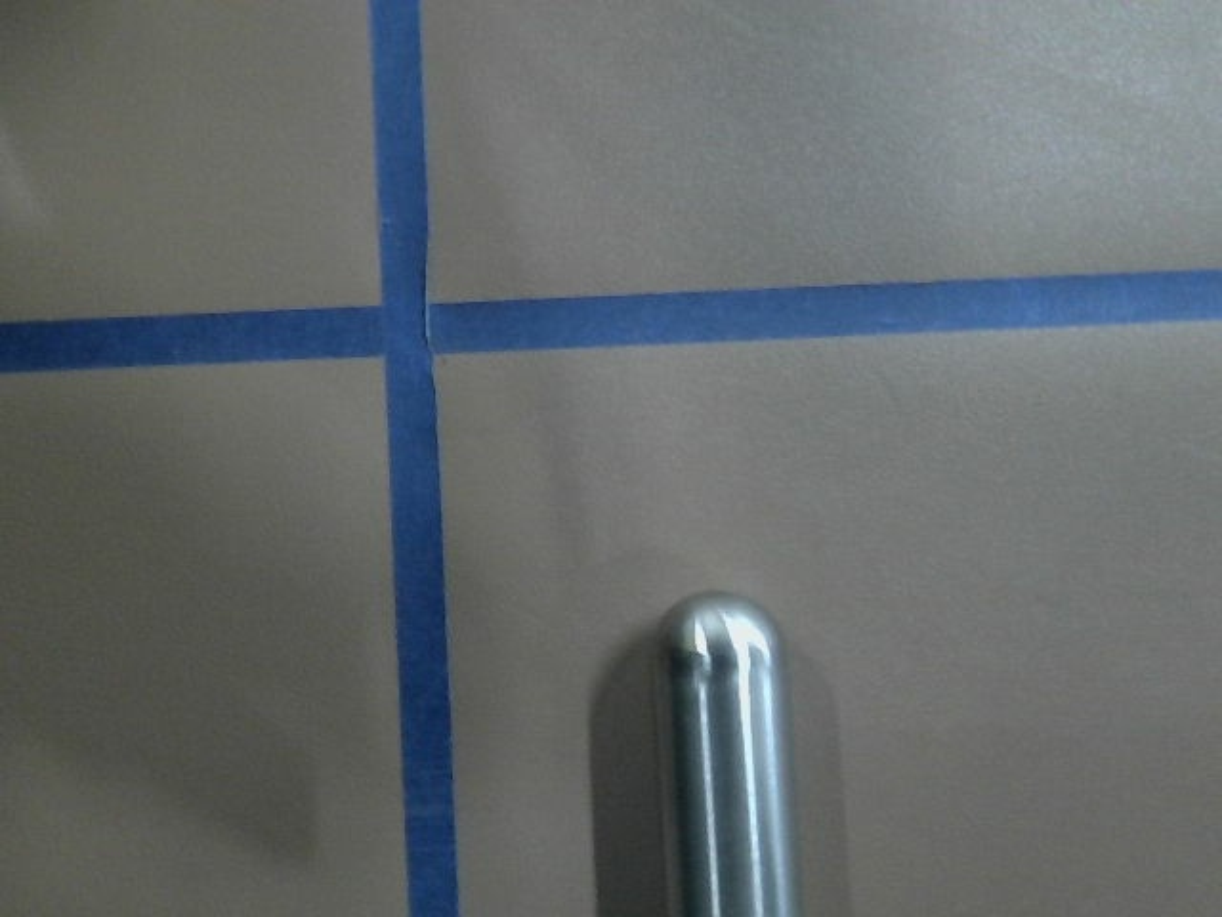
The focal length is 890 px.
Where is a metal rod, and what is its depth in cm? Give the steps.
Location: (722, 705)
Endpoints: (665, 760), (787, 752)
Span in the image = √((787 − 665)² + (760 − 752)²) = 122 px
Physical span ≈ 2.3 cm
Distance = focal length × physical span / span in the image = 890 × 2.3 / 122 = 16.8 cm
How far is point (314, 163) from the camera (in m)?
0.173
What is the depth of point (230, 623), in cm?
17.3
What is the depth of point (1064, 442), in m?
0.171
